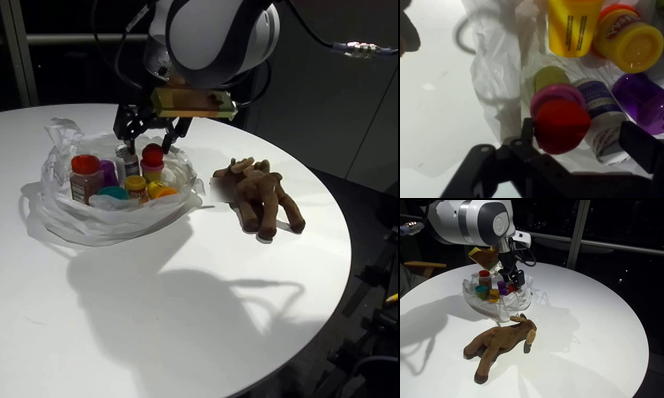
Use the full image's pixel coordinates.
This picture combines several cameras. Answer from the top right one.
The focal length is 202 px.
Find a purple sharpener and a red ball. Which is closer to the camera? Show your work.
Purple sharpener: pixel (649, 104), depth ~ 18.9 cm
Red ball: pixel (561, 126), depth ~ 14.3 cm
Depths: 14.3 < 18.9
Closer to the camera: red ball
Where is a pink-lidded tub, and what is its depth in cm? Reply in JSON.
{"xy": [556, 91], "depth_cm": 16.4}
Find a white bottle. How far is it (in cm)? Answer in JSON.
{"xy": [602, 115], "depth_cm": 16.8}
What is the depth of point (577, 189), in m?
0.075
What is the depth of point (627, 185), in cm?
8.8
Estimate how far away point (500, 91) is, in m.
0.159
